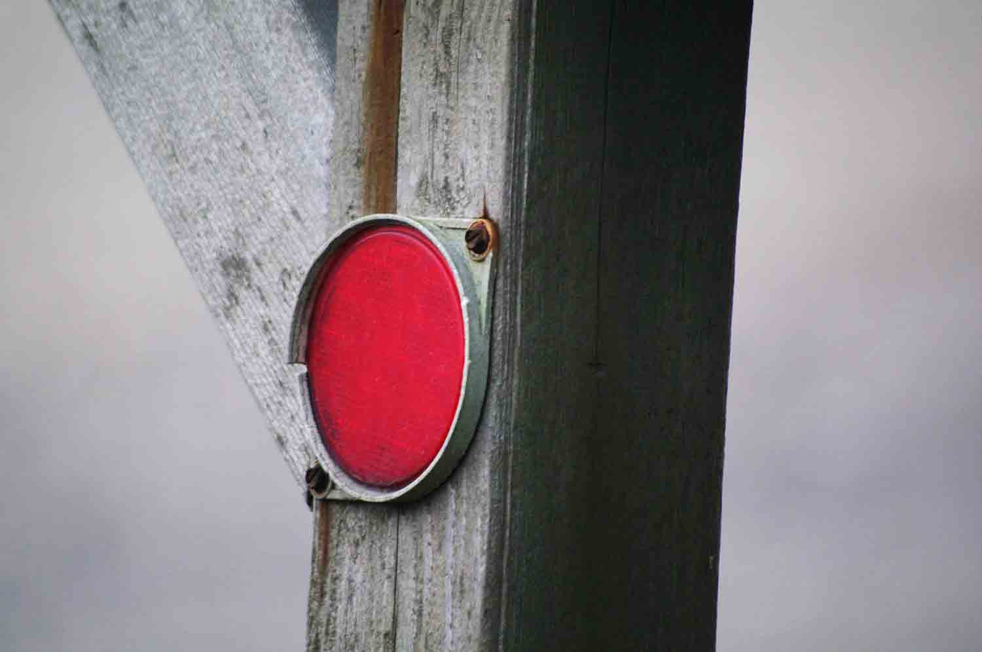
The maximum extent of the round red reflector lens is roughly 3 in.
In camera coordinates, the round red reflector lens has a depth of 24 in.
